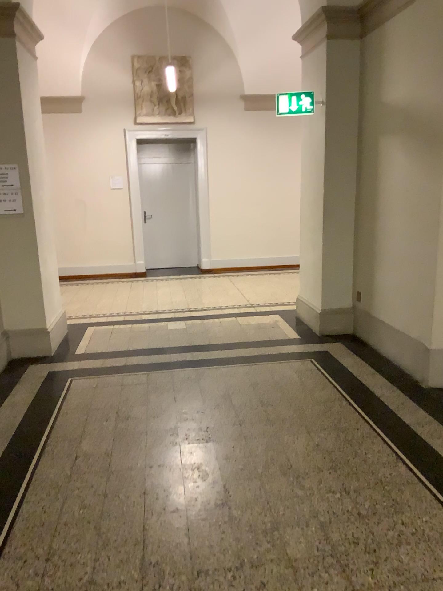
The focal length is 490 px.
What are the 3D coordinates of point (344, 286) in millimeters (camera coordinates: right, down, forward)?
(1231, -27, 4875)

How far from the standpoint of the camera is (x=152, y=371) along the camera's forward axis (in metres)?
4.07

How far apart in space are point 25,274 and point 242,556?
3.37m

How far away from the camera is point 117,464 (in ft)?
8.97

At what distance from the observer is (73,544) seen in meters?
2.12

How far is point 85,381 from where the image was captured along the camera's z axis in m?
3.93

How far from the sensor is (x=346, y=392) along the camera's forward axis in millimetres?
3582

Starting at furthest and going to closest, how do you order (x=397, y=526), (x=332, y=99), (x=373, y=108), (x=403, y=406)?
(x=332, y=99) > (x=373, y=108) > (x=403, y=406) > (x=397, y=526)

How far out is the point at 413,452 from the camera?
2.76 metres

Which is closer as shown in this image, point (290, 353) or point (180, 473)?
point (180, 473)

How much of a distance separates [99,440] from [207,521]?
39.9 inches

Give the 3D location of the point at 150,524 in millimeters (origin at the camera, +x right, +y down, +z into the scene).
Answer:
(-325, 1082, 2248)

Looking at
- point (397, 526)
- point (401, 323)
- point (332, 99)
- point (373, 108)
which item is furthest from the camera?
point (332, 99)

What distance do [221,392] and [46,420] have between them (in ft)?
4.06

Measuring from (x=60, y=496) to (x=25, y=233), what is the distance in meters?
2.71

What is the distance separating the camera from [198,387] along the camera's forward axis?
12.3ft

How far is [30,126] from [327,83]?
2775 millimetres

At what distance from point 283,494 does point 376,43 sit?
374 cm

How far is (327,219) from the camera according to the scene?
15.9ft

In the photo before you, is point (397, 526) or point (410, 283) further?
point (410, 283)

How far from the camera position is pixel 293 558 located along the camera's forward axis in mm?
2023

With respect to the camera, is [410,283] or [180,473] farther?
[410,283]

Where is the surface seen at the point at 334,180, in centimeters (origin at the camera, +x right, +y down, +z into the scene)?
(111, -106, 475)
